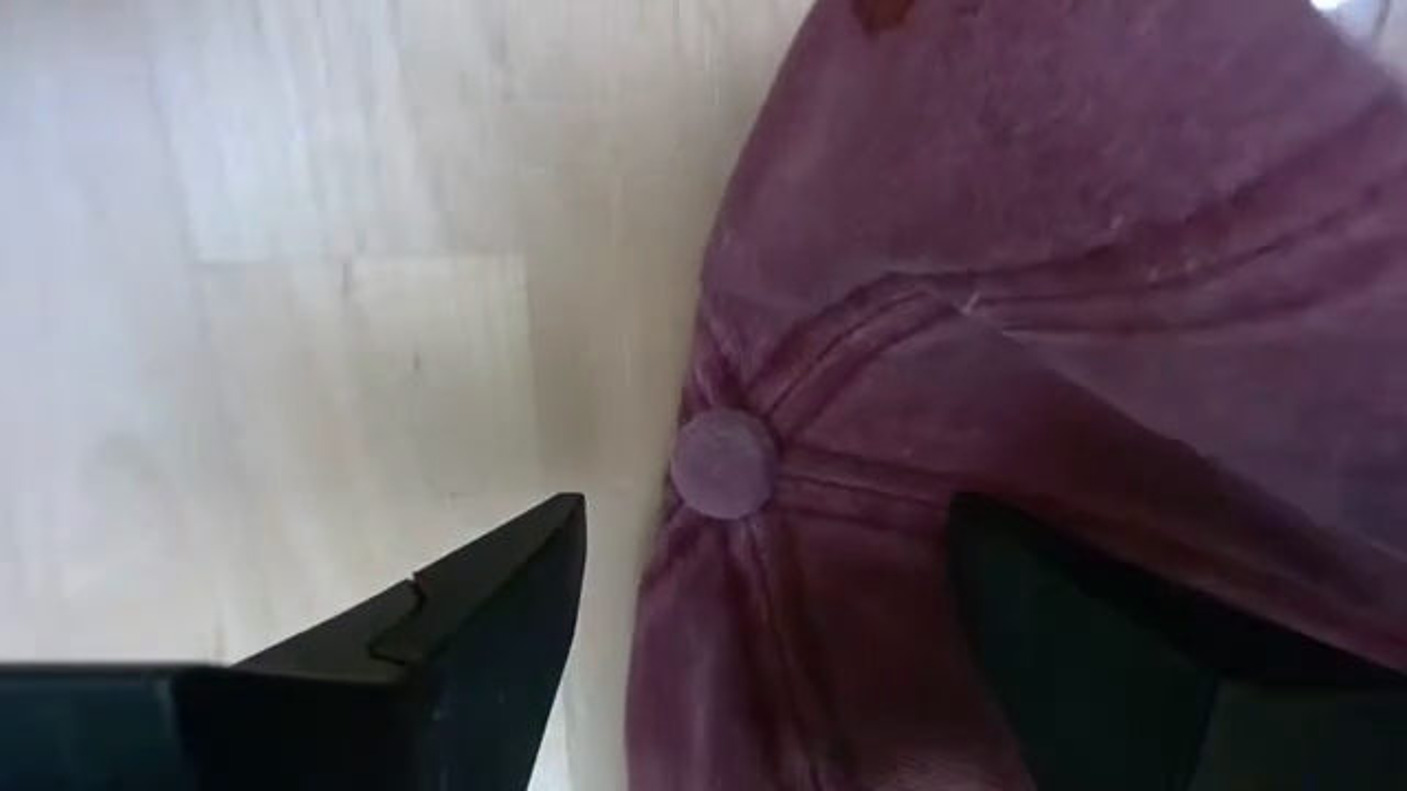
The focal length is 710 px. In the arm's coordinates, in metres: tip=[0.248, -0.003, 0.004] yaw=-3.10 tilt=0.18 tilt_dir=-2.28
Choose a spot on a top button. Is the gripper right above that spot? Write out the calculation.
Top button: at (726, 451)
Spot straight below the gripper: (774, 525)
Error right in the image ~ -0.007 m
Error up in the image ~ 0.011 m
Image right, in the arm's axes = (cos(yaw), sin(yaw)) = (cos(-3.10), sin(-3.10)) = (-0.999, -0.042)
Image up, in the arm's axes = (-sin(yaw), cos(yaw)) = (0.042, -0.999)
Move = error right * image right + error up * image up = -0.007 * (-0.999, -0.042) + 0.011 * (0.042, -0.999) = (0.007, -0.011) m
New position = tip + move = (0.248, -0.003) + (0.007, -0.011) = (0.255, -0.014) m
Length of the move = sqrt(0.007**2 + (-0.011)**2) = 0.013 m
Lined up (within 0.02 m)? 0.013 < 0.02, so yes
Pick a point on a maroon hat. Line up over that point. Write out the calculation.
Maroon hat: at (1051, 304)
Spot straight below the gripper: (774, 525)
Error right in the image ~ 0.036 m
Error up in the image ~ 0.035 m
Image right, in the arm's axes = (cos(yaw), sin(yaw)) = (cos(-3.10), sin(-3.10)) = (-0.999, -0.042)
Image up, in the arm's axes = (-sin(yaw), cos(yaw)) = (0.042, -0.999)
Move = error right * image right + error up * image up = 0.036 * (-0.999, -0.042) + 0.035 * (0.042, -0.999) = (-0.034, -0.036) m
New position = tip + move = (0.248, -0.003) + (-0.034, -0.036) = (0.214, -0.039) m
Length of the move = sqrt((-0.034)**2 + (-0.036)**2) = 0.050 m
Lined up before moving (within 0.02 m)? 0.050 >= 0.02, so no
